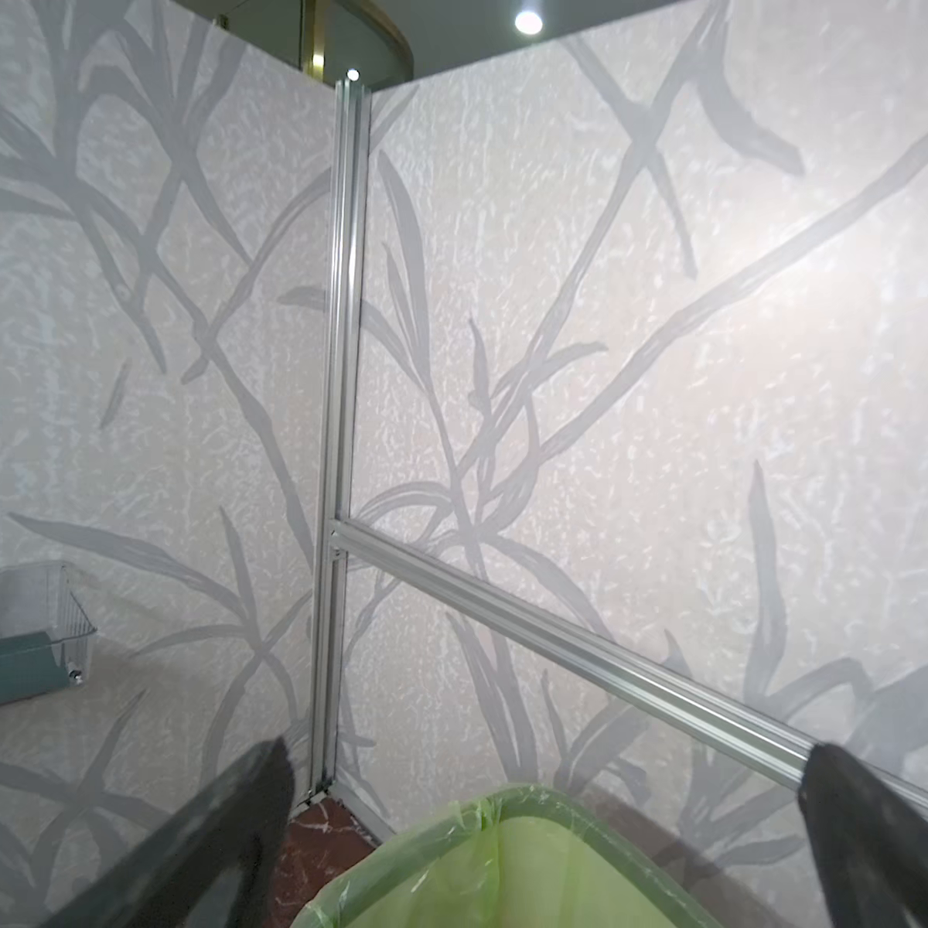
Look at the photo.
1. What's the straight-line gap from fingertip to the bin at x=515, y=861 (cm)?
43.2
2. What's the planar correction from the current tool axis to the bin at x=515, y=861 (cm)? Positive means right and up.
[-1.7, -38.7]
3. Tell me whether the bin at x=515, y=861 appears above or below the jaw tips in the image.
below
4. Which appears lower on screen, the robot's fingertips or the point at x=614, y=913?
the point at x=614, y=913
